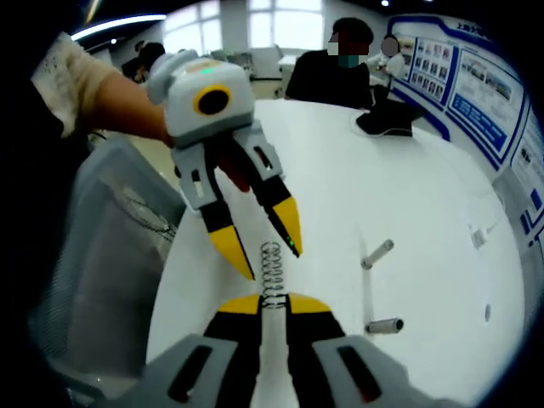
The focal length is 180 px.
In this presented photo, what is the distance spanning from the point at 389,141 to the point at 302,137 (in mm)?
258

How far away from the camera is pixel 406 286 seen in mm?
174

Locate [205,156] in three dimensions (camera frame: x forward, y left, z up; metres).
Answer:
(0.136, 0.058, 0.044)

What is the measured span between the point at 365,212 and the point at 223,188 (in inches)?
8.90

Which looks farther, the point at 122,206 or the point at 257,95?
the point at 257,95

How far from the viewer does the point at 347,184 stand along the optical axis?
282 millimetres

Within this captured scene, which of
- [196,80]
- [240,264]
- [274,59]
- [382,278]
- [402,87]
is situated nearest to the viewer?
[196,80]

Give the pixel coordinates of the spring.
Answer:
(270, 270)

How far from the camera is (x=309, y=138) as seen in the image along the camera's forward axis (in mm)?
370

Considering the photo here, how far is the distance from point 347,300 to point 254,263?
117mm

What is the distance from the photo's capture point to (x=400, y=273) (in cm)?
18.6

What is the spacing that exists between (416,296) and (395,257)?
2.64 inches

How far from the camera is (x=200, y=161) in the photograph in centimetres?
13.4

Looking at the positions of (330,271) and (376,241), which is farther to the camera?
(376,241)

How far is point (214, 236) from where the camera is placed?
5.13 inches

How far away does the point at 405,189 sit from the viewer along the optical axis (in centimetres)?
27.9

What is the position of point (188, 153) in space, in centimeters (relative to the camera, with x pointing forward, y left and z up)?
(13.2, 7.3, 4.8)

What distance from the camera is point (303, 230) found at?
230 mm
